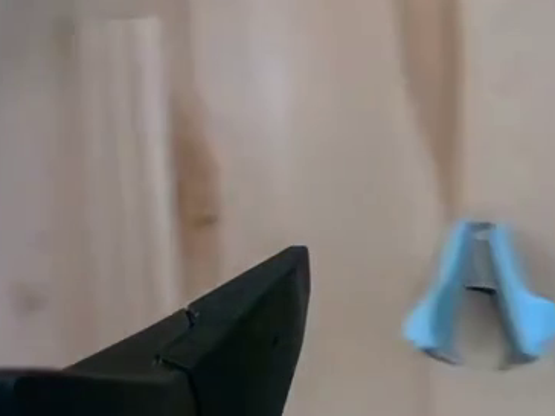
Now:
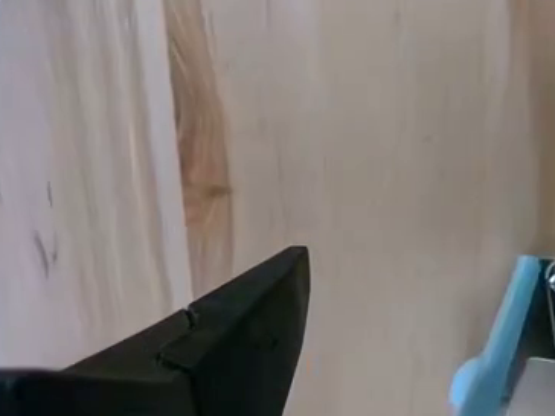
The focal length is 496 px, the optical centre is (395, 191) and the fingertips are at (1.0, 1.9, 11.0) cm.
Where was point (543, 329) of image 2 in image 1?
[470, 268]
